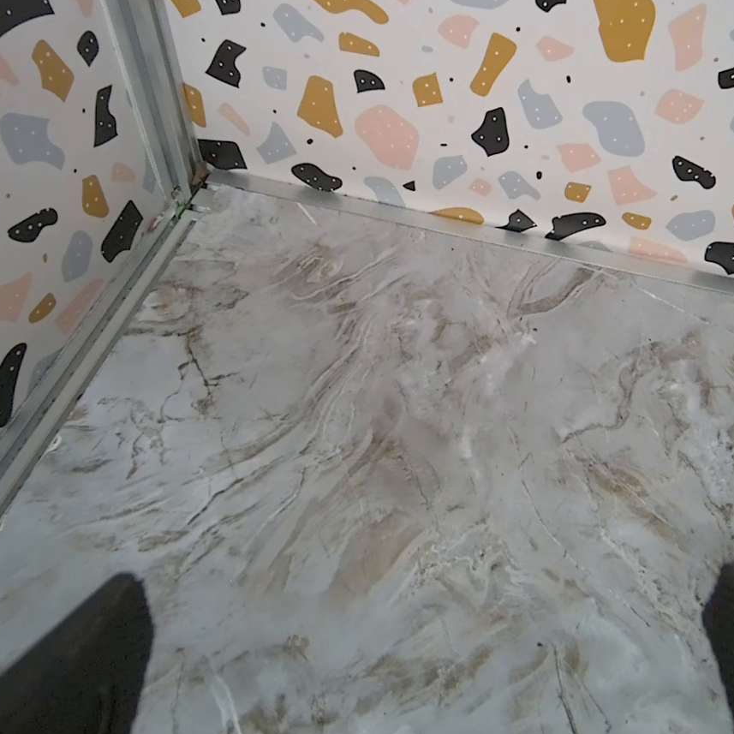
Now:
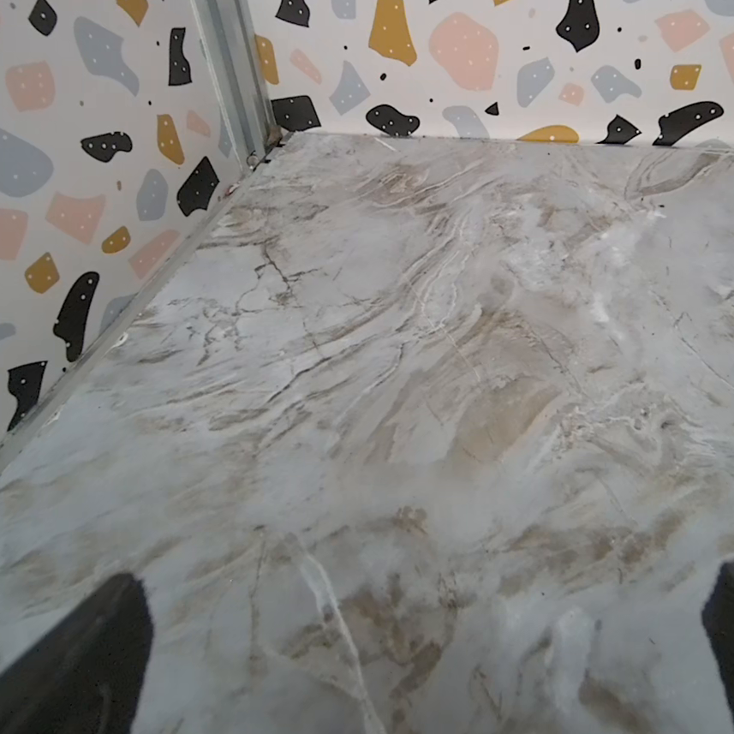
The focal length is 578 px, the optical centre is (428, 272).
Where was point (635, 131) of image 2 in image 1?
[531, 223]
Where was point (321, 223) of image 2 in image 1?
[241, 315]
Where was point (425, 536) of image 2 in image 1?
[306, 662]
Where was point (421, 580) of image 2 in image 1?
[300, 700]
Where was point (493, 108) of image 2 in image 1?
[410, 185]
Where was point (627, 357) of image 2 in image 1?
[478, 497]
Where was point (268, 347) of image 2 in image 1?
[189, 463]
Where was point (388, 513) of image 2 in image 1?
[280, 640]
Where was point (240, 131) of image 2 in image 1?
[164, 165]
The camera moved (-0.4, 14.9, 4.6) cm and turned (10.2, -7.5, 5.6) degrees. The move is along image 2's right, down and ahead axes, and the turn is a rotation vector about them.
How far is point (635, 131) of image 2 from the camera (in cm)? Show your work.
In image 1: (531, 223)
Lens distortion: small, but non-square pixels can throw off triangulation
Depth ≈ 47.5 cm
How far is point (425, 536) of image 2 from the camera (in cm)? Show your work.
In image 1: (306, 662)
Lens distortion: small, but non-square pixels can throw off triangulation
Depth ≈ 21.9 cm
